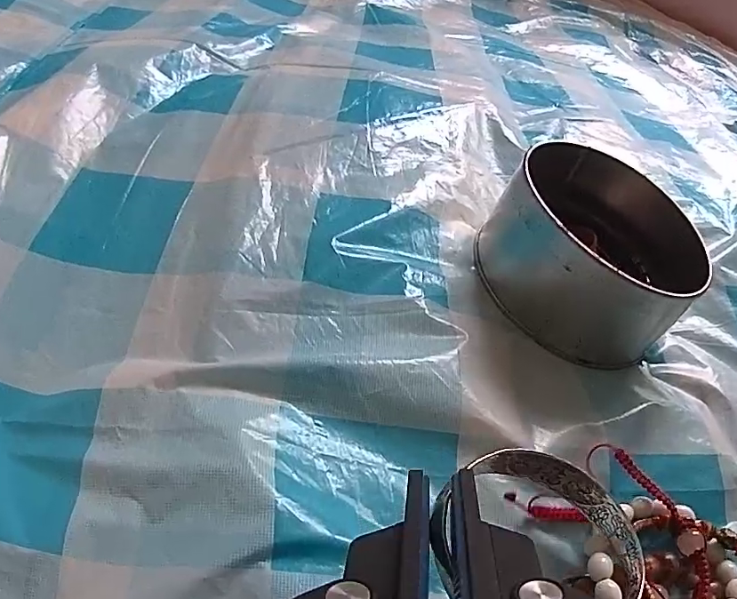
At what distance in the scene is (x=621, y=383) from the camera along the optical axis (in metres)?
0.206

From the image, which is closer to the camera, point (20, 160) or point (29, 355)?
point (29, 355)

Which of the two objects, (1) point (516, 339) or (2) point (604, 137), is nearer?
(1) point (516, 339)

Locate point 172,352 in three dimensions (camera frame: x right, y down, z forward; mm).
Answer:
(-64, 16, 170)

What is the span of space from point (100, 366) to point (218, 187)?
0.096 metres

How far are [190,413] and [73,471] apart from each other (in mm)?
39

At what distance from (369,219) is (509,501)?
0.413 feet

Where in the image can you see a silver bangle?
(577, 482)

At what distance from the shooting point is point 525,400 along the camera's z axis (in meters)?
0.184

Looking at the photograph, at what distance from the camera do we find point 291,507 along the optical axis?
130 millimetres

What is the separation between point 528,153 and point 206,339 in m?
0.147

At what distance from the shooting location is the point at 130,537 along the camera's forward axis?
0.120m

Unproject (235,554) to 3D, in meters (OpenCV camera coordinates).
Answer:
(-0.033, 0.059, 0.117)

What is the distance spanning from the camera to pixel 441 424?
6.59 inches

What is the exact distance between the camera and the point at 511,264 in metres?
0.213

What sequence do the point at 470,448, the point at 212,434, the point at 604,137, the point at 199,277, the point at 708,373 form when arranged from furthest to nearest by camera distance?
the point at 604,137 → the point at 708,373 → the point at 199,277 → the point at 470,448 → the point at 212,434

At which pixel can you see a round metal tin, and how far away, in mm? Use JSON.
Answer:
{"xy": [590, 255], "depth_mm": 184}

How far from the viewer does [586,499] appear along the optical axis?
14.9 cm

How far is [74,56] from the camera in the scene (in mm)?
269
